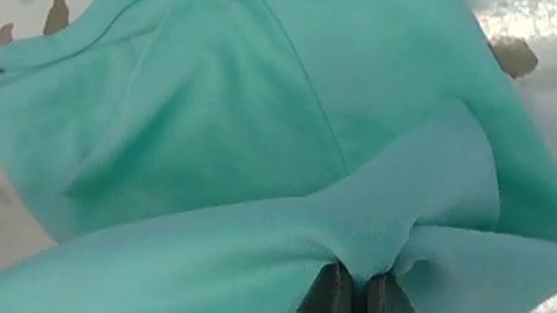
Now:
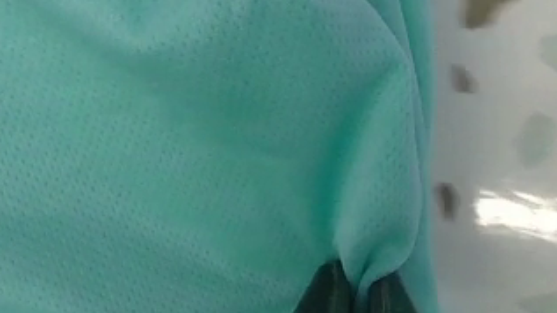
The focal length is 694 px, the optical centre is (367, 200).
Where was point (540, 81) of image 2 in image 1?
out of view
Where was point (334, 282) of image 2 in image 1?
on the gripper
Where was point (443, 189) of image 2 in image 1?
out of view
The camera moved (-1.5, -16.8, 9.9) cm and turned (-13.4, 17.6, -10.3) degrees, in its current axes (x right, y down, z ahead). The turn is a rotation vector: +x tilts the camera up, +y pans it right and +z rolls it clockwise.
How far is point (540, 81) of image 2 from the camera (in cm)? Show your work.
Same point in image 1: out of view, so can't triangulate
Depth ≈ 14.1 cm
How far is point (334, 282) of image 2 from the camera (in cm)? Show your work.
Same point in image 1: it moves with the camera, so can't triangulate
Depth ≈ 13.1 cm
